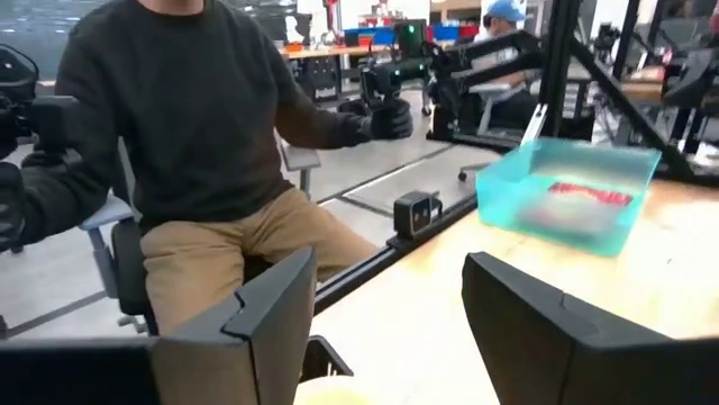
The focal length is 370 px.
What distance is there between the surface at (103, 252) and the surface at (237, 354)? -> Around 41.7 in.
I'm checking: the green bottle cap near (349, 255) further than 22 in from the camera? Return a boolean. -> I can't tell, because I don't see any green bottle cap.
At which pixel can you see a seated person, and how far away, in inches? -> (214, 134), 31.7 in
